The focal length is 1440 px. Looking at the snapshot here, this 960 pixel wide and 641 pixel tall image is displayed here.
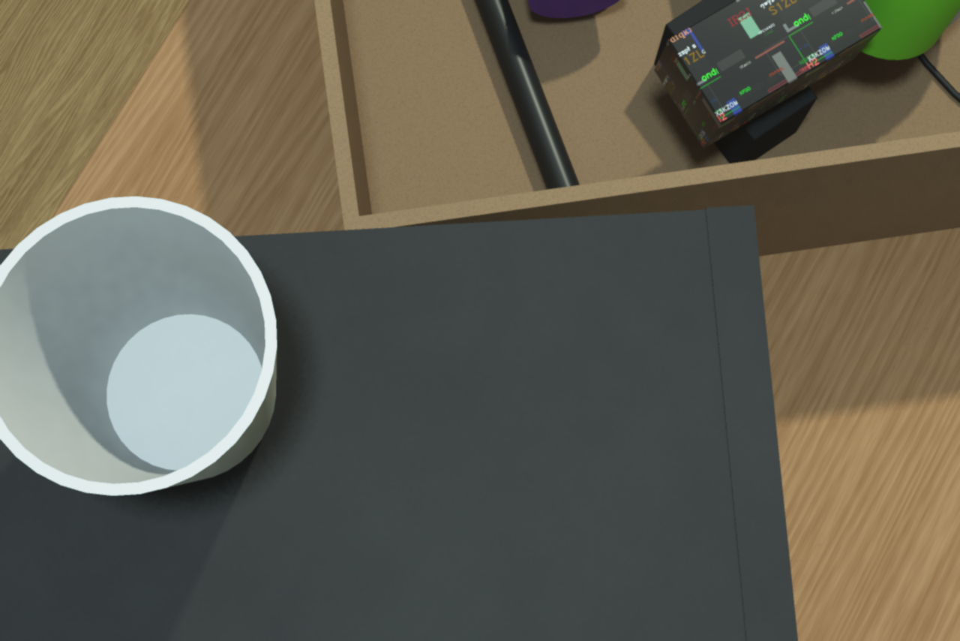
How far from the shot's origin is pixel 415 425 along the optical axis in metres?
0.465

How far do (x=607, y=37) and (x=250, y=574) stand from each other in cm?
76.9

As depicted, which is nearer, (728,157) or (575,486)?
(575,486)

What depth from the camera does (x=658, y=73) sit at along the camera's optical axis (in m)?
1.007

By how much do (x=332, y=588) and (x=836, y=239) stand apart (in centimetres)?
72.1

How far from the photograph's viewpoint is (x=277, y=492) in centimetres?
46.0

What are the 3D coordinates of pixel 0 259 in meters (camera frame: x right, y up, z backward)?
(-0.159, 0.020, -0.477)

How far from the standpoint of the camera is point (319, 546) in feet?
1.498

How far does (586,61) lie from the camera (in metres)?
1.135

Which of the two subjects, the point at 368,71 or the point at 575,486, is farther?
the point at 368,71

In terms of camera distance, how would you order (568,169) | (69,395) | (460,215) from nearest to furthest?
(69,395), (460,215), (568,169)

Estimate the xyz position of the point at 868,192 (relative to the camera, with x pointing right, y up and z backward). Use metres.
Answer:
(0.261, 0.086, -0.967)

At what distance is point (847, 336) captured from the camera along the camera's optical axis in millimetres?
1091

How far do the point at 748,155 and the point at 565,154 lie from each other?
13.7 cm

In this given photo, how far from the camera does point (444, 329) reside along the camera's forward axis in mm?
471

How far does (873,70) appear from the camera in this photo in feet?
3.717

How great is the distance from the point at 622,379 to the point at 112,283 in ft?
0.535

